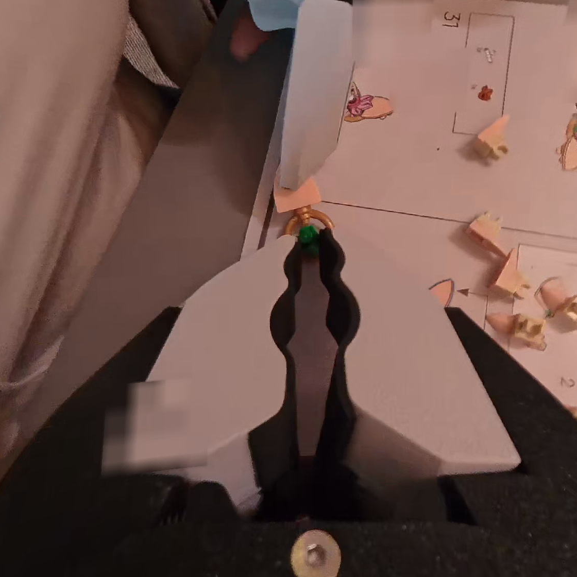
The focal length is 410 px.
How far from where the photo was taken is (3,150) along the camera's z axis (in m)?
0.113

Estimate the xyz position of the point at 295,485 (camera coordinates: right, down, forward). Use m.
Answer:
(0.004, 0.062, 0.136)

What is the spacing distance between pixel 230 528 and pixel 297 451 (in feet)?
0.276

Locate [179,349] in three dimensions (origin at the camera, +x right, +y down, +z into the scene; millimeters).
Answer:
(-21, 12, 86)

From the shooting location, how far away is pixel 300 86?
116 mm

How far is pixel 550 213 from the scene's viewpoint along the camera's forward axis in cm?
13.8

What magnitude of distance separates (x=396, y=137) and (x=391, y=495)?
5.04 inches

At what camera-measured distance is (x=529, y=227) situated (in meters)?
0.138

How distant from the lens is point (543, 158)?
142 millimetres

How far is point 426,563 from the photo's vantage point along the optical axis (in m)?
0.049

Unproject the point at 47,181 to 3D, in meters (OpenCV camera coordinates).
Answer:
(-0.070, -0.033, 0.128)

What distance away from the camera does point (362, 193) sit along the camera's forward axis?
0.499ft

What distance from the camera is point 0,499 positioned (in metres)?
0.063

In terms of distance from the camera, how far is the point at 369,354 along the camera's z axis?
0.269ft

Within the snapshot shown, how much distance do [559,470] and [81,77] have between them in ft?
0.505
